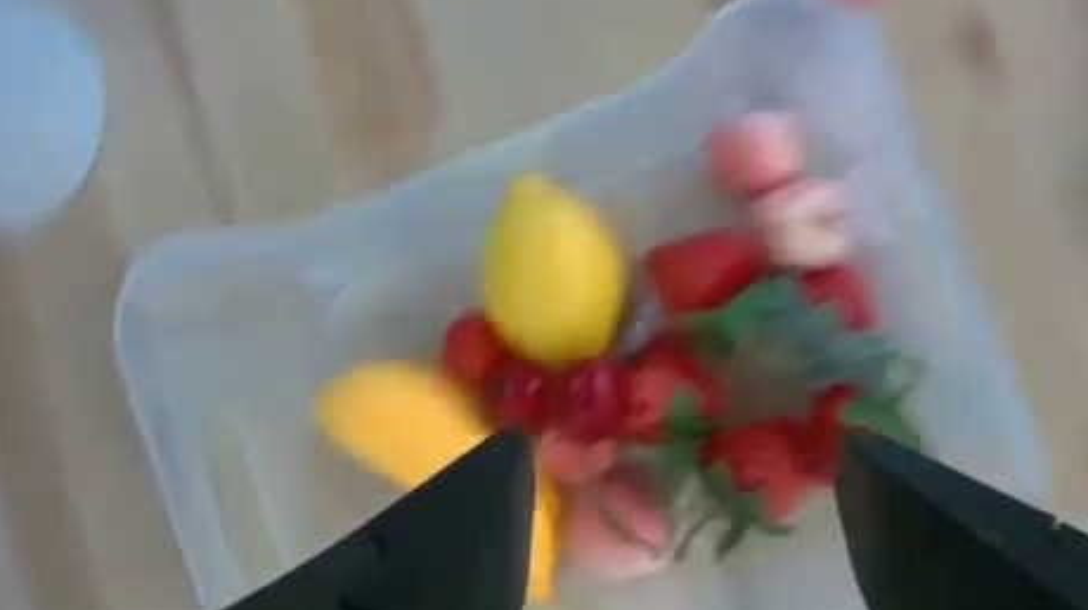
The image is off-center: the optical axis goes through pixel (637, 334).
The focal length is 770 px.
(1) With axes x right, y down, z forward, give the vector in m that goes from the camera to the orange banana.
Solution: (-0.068, 0.028, 0.229)
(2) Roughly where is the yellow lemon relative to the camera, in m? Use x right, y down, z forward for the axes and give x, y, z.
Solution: (-0.023, -0.017, 0.217)
